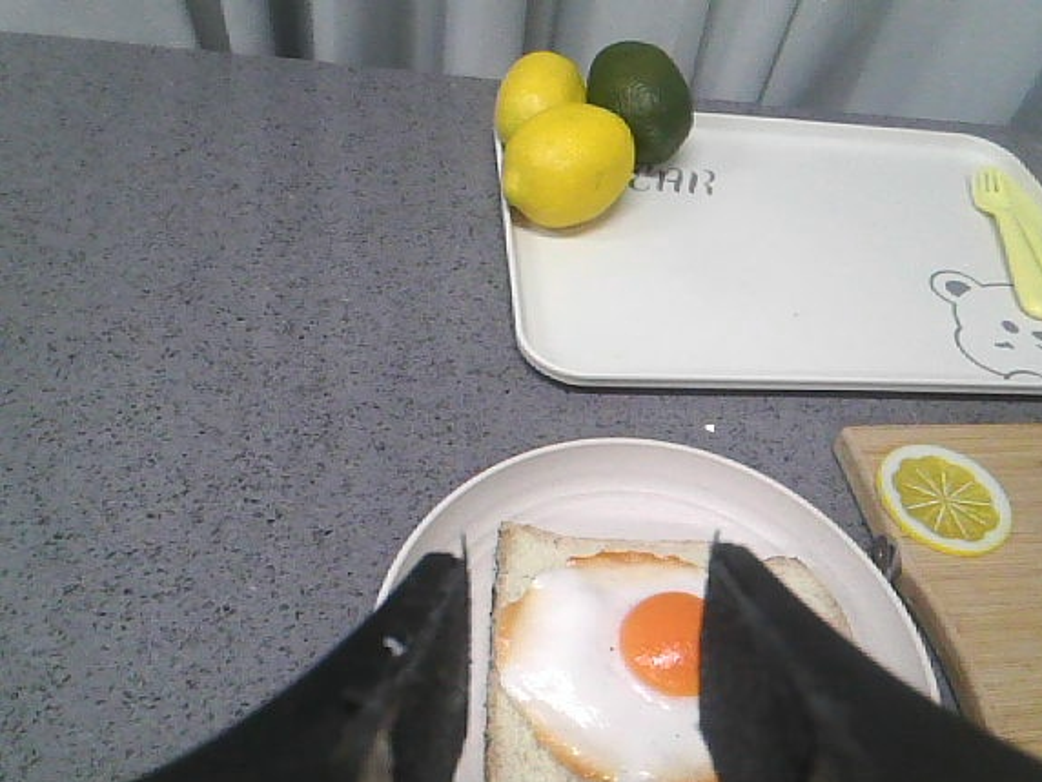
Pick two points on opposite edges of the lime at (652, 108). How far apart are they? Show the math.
Actual size ≈ 7.5 cm
Opposite edges: (605, 47), (679, 144)
Size in pixels = √((679 - 605)² + (144 - 47)²) = 122 px
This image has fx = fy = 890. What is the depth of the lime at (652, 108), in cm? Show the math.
Depth = focal length · actual size / size in pixels = 890 · 7.5 / 122 = 54.7 cm
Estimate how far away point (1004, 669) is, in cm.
33.6
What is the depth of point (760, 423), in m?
0.433
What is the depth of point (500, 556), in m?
0.334
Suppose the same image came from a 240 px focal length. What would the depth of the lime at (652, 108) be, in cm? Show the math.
Depth = focal length · actual size / size in pixels = 240 · 7.5 / 122 = 14.8 cm
